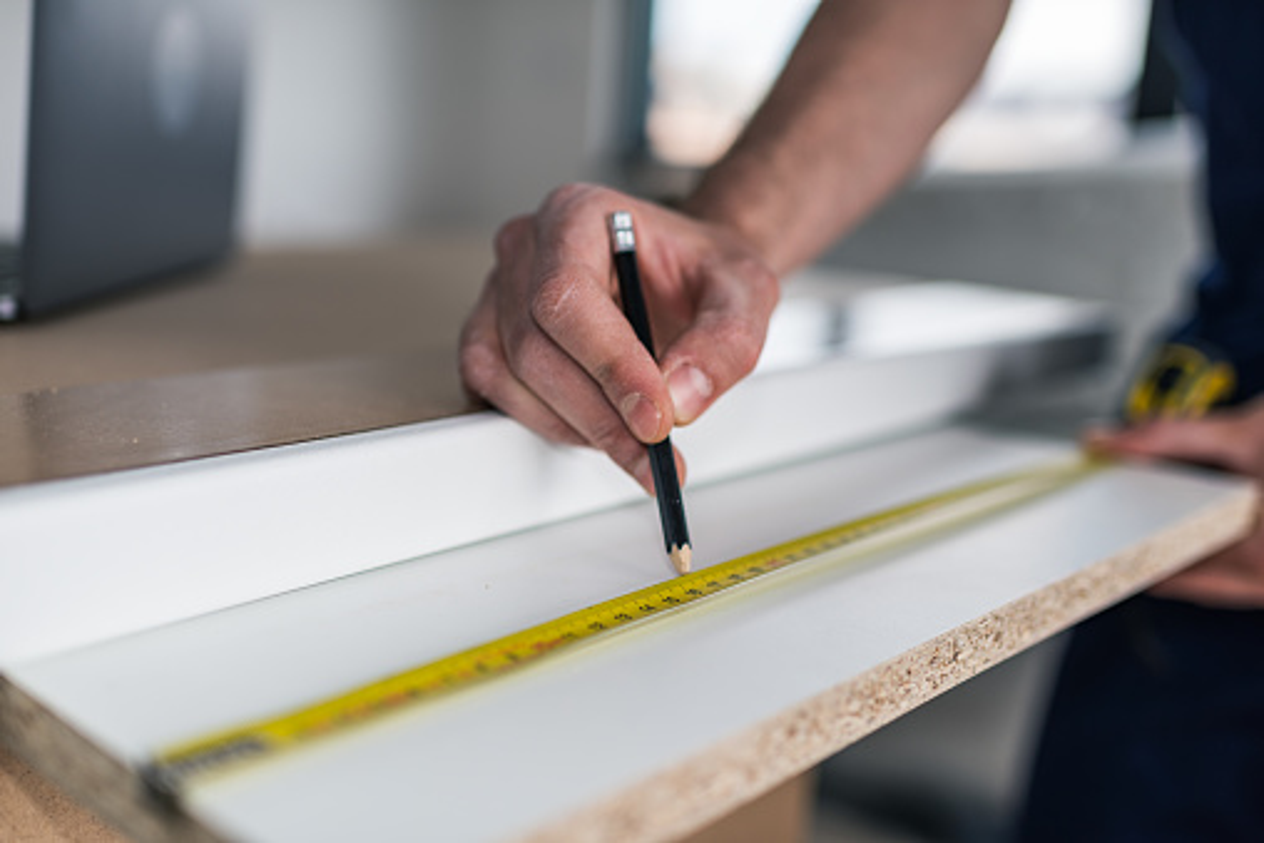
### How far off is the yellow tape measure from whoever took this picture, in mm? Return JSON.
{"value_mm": 607}

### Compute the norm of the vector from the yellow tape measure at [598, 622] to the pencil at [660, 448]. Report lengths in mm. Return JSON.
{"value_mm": 92}

